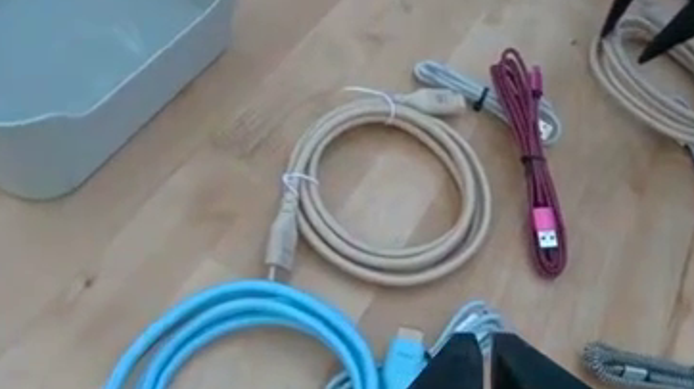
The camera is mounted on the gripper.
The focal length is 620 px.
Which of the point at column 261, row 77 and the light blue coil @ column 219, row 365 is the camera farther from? point at column 261, row 77
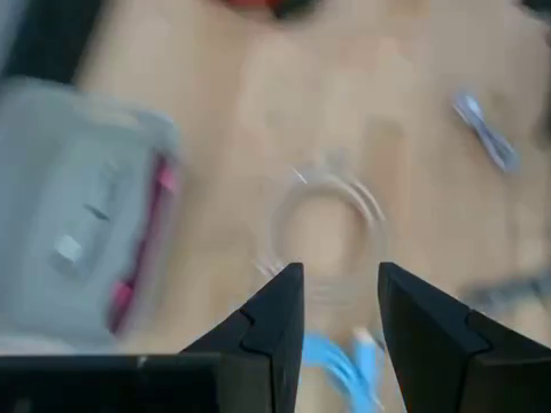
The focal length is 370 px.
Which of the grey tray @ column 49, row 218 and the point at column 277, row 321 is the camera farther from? grey tray @ column 49, row 218
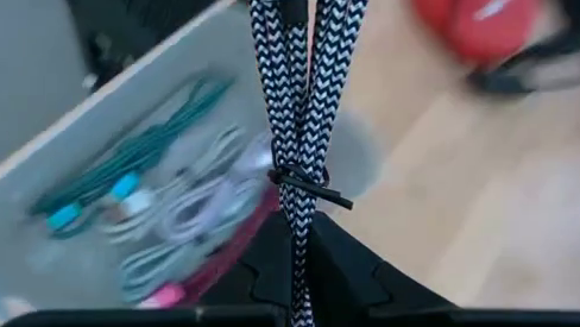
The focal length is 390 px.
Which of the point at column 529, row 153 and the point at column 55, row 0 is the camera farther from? point at column 529, row 153
